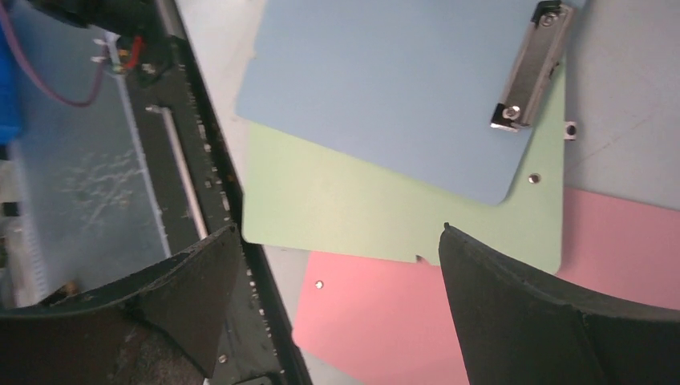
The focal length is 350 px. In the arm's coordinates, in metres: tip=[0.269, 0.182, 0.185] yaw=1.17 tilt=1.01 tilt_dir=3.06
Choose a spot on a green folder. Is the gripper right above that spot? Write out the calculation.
Green folder: at (329, 204)
Where the gripper would land: (426, 219)
Gap right in the picture ≈ -0.097 m
Gap up in the picture ≈ 0.013 m
Picture right, in the arm's axes = (cos(yaw), sin(yaw)) = (cos(1.17), sin(1.17)) = (0.390, 0.921)
Picture up, in the arm's axes = (-sin(yaw), cos(yaw)) = (-0.921, 0.390)
Move = gap right × picture right + gap up × picture up = -0.097 × (0.390, 0.921) + 0.013 × (-0.921, 0.390) = (-0.050, -0.084) m
Target = tip + move = (0.269, 0.182) + (-0.050, -0.084) = (0.219, 0.098) m
Distance to move = √((-0.050)² + (-0.084)²) = 0.098 m
Lined up (within 0.02 m)? 0.098 ≥ 0.02, so no
